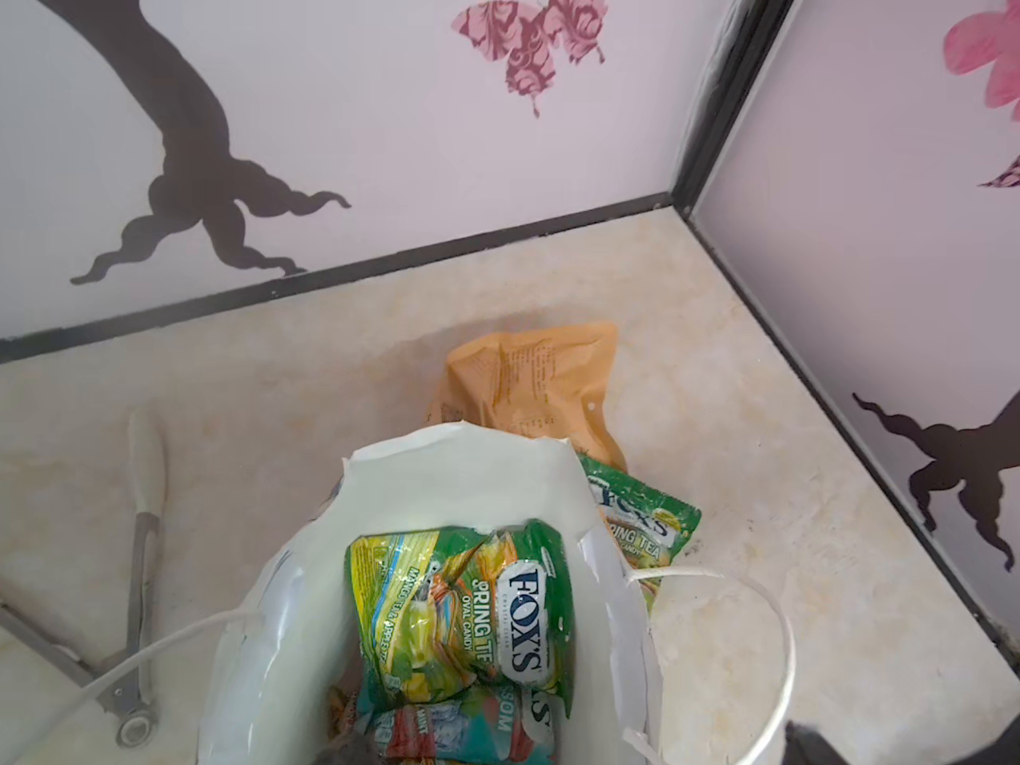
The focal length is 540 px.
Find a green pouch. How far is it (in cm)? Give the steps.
Position in the image: (463, 598)
Endpoints: (454, 527), (468, 686)
Size in the image = √((468 - 454)² + (686 - 527)²) = 160 px
Actual size ≈ 11.2 cm
Distance from the camera = focal length × actual size / size in the image = 540 × 11.2 / 160 = 37.8 cm
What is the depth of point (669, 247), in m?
0.73
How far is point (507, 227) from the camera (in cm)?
71.1
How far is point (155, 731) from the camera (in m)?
0.38
